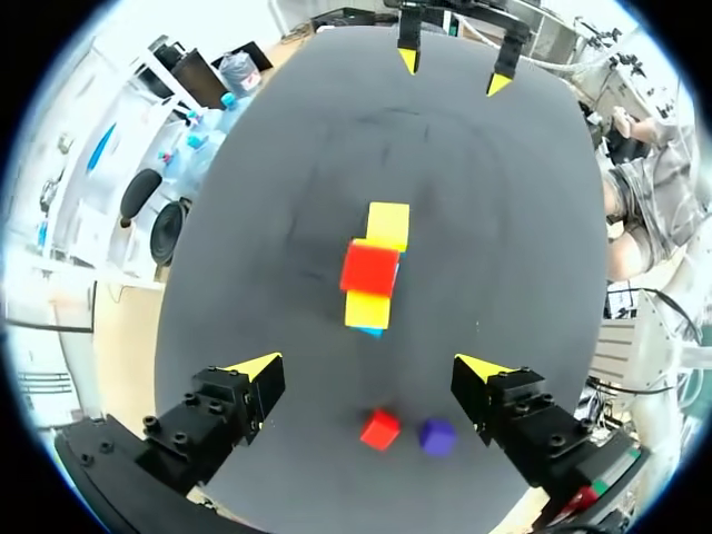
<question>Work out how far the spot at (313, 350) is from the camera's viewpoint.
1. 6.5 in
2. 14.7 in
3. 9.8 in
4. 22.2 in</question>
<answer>3</answer>
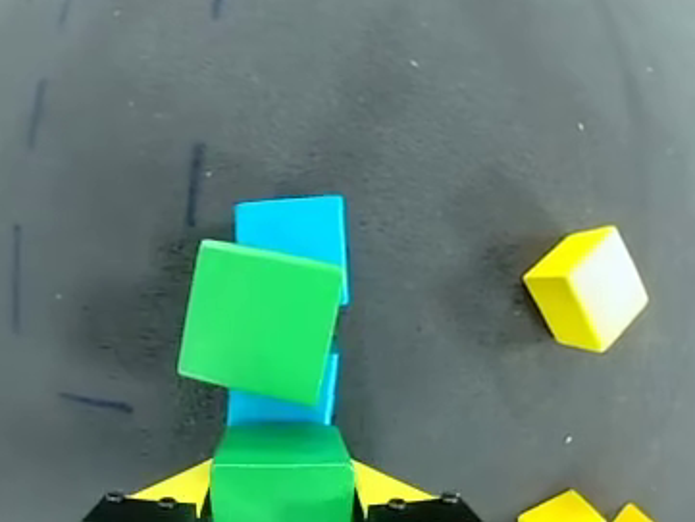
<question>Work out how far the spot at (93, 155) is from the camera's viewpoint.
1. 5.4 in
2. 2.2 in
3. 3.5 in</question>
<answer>1</answer>
